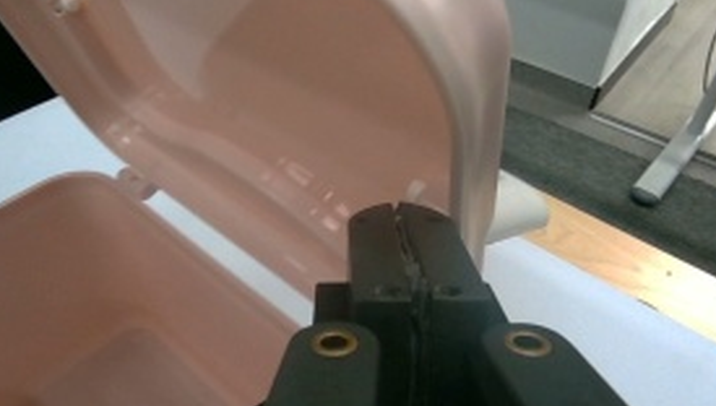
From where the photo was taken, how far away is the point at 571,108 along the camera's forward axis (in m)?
1.71

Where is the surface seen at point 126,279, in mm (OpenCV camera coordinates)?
(-135, 45, 326)

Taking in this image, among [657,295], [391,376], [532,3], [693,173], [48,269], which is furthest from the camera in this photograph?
[532,3]

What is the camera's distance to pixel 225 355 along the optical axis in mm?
297

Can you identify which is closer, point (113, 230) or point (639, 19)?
point (113, 230)

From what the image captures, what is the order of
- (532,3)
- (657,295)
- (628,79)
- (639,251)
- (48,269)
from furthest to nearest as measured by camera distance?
(628,79), (532,3), (639,251), (657,295), (48,269)

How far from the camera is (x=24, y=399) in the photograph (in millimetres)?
317

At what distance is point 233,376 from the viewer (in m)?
0.31

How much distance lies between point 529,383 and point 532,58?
181.3 cm

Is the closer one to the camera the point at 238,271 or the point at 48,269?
the point at 48,269

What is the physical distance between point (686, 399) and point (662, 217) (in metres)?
1.17

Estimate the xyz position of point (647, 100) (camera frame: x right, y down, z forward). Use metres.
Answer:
(0.876, -0.311, 1.736)

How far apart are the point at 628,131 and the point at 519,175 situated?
0.40 metres

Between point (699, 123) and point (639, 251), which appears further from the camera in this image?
point (699, 123)

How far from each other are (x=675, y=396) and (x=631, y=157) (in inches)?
52.97

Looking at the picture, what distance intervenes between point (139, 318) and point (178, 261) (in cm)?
11.5

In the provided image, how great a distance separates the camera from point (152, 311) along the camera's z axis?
346 millimetres

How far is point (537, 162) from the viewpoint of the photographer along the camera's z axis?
1.52 metres

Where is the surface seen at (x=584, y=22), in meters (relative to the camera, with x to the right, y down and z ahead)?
(0.626, -0.500, 1.586)

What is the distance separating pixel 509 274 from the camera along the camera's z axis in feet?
1.32

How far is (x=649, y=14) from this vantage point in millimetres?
1835

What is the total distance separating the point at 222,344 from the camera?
0.29m

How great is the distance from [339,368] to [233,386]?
0.28 metres
